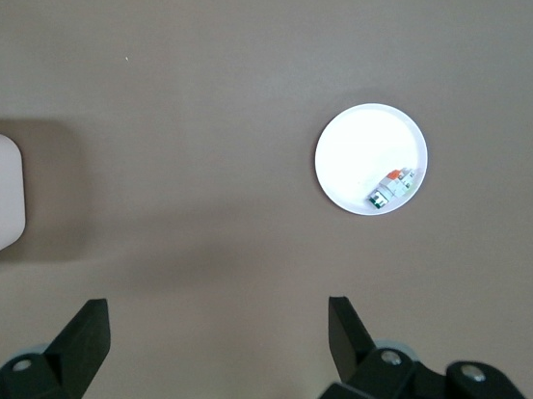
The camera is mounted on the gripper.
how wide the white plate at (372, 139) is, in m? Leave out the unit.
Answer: 0.185
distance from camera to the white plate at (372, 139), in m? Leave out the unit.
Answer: 0.625
